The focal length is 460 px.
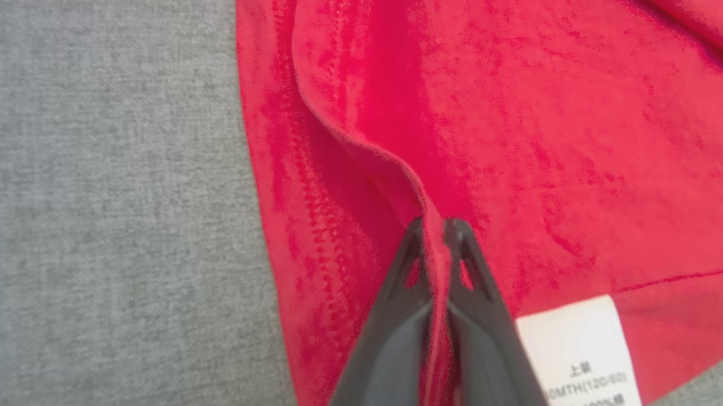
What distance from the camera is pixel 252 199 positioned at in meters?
0.118

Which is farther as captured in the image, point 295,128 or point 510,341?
point 295,128

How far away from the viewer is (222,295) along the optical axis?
11.0cm

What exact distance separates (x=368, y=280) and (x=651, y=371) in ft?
0.265

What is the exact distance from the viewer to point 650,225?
12.2 cm

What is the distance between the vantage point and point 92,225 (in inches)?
4.36

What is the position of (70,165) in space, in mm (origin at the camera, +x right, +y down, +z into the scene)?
(-67, -9, 114)

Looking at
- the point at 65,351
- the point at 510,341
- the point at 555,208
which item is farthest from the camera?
the point at 555,208

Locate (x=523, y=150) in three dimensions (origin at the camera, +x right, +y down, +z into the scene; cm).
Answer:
(4.7, -1.5, 12.6)

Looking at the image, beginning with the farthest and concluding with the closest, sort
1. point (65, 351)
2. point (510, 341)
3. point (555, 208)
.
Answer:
point (555, 208) > point (65, 351) > point (510, 341)

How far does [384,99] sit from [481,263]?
0.196ft

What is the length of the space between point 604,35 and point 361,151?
0.306 feet

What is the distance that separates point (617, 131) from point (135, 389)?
146 mm

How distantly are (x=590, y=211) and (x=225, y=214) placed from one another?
0.099 m

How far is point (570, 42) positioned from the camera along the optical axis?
0.138 metres

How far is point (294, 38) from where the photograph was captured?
128 mm

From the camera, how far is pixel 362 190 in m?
0.120

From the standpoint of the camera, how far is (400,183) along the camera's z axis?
11.3cm

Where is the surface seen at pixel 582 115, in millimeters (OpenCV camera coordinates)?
(68, -27, 133)

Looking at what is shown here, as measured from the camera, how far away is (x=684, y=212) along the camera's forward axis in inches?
4.90

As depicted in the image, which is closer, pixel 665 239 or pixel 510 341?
pixel 510 341

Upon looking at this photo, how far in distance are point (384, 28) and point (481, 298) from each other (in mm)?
87
